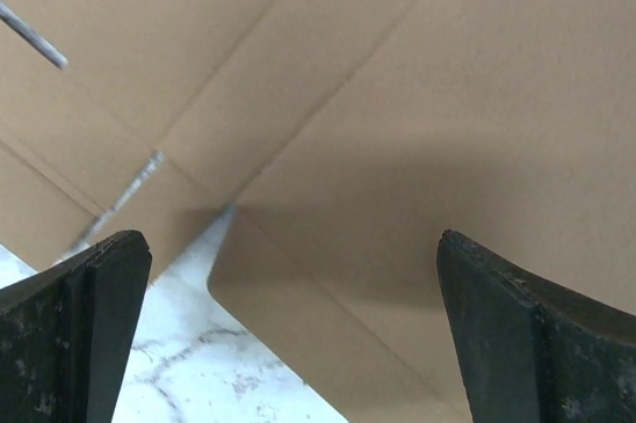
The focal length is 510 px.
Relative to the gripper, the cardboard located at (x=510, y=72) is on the right.
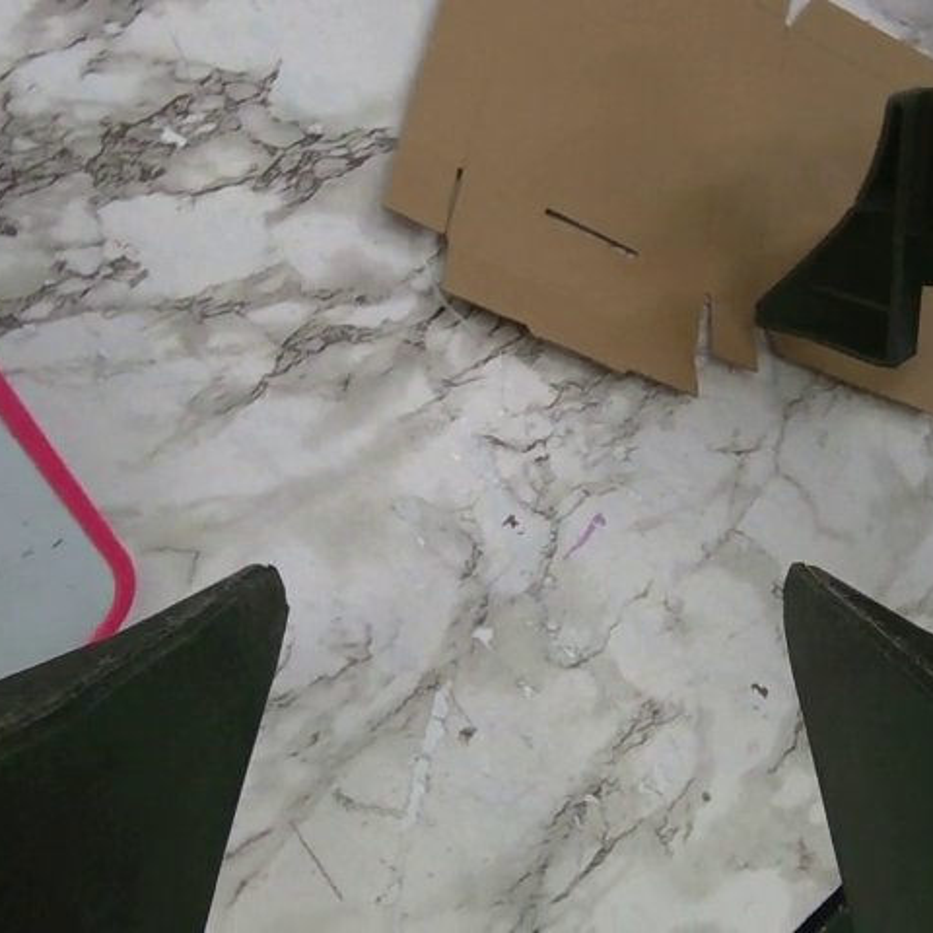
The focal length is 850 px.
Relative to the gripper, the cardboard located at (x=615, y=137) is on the right.
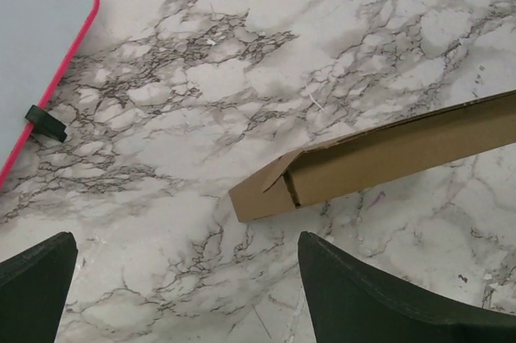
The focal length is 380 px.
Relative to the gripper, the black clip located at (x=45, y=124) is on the left.
